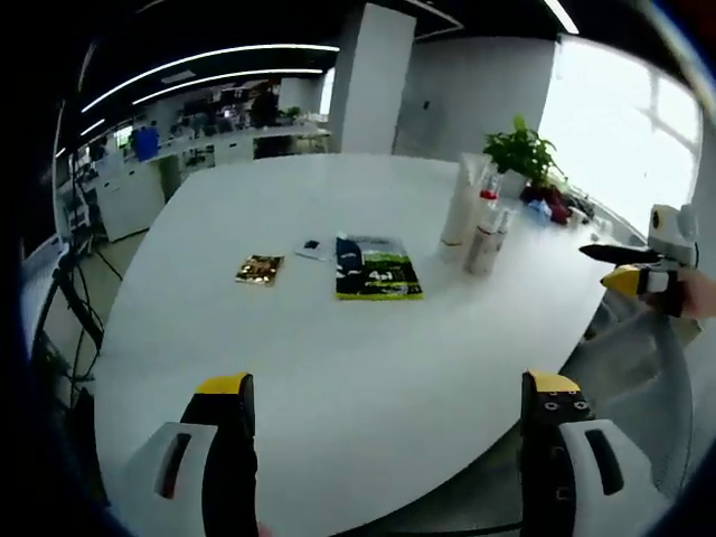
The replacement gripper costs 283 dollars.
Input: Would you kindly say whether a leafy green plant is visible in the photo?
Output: Yes, it is.
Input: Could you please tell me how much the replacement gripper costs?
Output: 283 dollars
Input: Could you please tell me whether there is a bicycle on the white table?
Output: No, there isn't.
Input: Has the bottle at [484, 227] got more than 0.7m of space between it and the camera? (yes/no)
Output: No
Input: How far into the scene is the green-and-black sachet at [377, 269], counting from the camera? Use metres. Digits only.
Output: 0.351
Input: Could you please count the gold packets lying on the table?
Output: There is one gold packet on the table.
